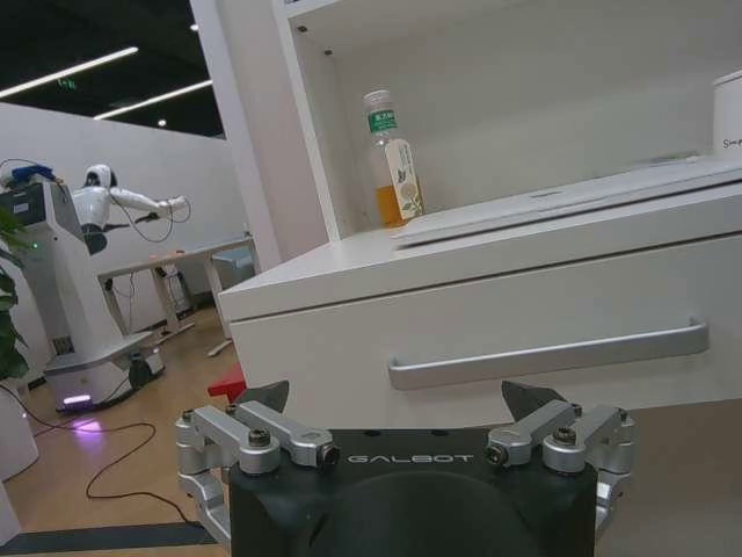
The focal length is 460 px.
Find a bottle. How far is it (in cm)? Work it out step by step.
Position in the image: (390, 156)
Opposite edges: (370, 162), (411, 153)
Size in the image = √((411 - 370)² + (162 - 153)²) = 42 px
Real size ≈ 6.2 cm
Distance from the camera = focal length × real size / size in the image = 460 × 6.2 / 42 = 67.9 cm
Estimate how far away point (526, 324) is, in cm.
33.8
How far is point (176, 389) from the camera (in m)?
2.564
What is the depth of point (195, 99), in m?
6.093
